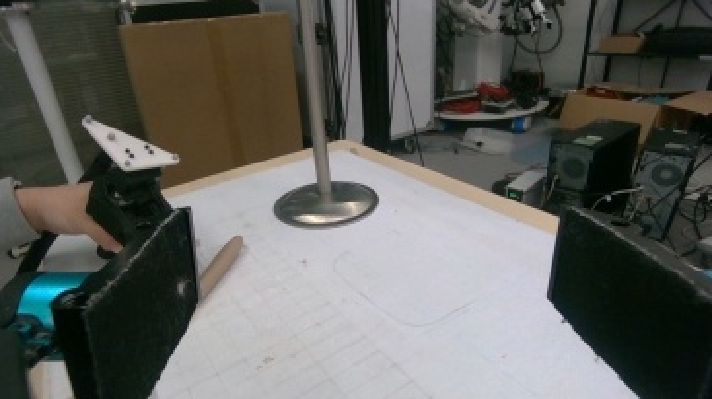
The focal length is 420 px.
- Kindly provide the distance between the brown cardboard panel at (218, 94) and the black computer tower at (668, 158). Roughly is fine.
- ~73 in.
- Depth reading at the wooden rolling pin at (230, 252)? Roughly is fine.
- ~19 in.
